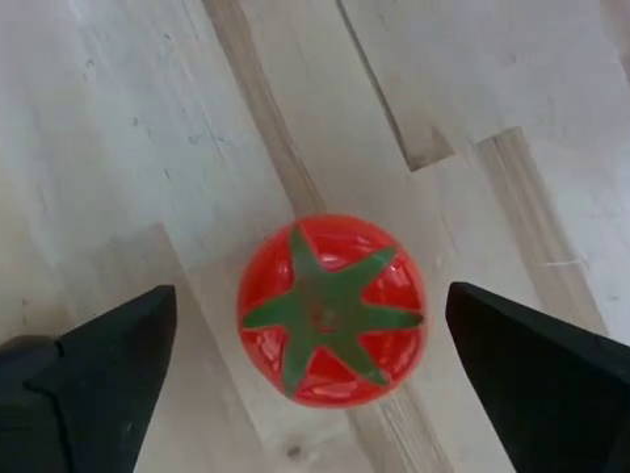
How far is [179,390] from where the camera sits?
0.148 metres

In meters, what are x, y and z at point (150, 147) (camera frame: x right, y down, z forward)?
(-0.058, -0.031, 0.147)

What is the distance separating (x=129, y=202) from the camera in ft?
0.479

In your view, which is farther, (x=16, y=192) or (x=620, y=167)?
(x=620, y=167)

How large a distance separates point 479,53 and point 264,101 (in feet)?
0.261

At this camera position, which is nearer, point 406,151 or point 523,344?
point 523,344

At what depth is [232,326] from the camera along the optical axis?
15.0 centimetres

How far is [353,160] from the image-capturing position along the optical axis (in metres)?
0.154

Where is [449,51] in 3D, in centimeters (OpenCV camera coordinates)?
(4.8, -6.6, 15.7)

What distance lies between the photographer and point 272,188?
5.94 inches

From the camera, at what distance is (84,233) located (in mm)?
145

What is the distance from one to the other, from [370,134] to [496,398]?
0.095 metres

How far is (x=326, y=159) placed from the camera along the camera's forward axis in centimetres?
15.3

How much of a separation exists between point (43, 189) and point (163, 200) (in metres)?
0.042

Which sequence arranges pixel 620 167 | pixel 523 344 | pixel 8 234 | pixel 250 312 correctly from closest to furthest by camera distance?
pixel 523 344, pixel 250 312, pixel 8 234, pixel 620 167

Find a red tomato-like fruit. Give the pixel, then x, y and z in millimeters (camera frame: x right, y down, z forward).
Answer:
[331, 309], at (4, 18, 106)

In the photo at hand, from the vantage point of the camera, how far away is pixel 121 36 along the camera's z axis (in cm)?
14.6

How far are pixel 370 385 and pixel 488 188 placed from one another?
0.088m
